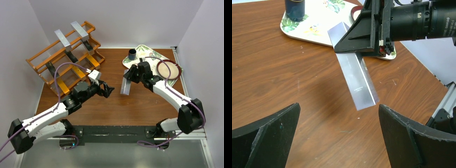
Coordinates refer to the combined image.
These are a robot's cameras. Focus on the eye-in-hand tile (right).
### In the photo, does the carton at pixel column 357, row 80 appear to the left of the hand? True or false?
False

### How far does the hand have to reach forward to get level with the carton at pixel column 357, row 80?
Approximately 9.4 cm

